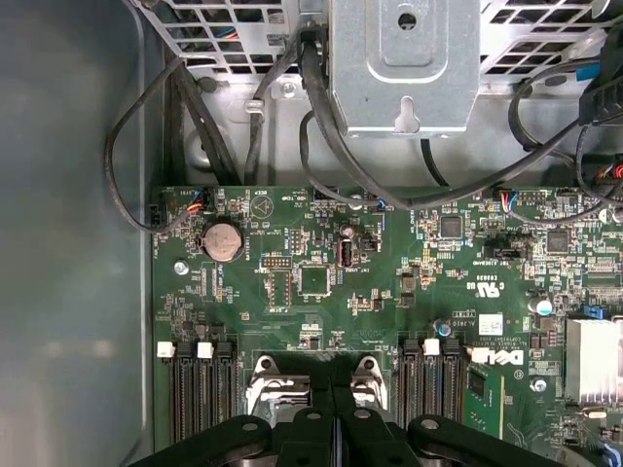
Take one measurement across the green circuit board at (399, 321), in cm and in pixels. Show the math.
Real size ~ 22.5 cm
Endpoints: (153, 316), (565, 325)
Size in the image = sqrt((565 - 153)**2 + (325 - 316)**2) = 412 px
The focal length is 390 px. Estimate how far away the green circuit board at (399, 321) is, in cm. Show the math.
Depth = focal length * real size / size in the image = 390 * 22.5 / 412 = 21.3 cm
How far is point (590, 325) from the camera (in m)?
0.20
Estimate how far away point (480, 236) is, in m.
0.21
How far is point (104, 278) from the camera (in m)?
0.17
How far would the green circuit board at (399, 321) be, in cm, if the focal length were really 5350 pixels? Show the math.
Depth = focal length * real size / size in the image = 5350 * 22.5 / 412 = 292.2 cm
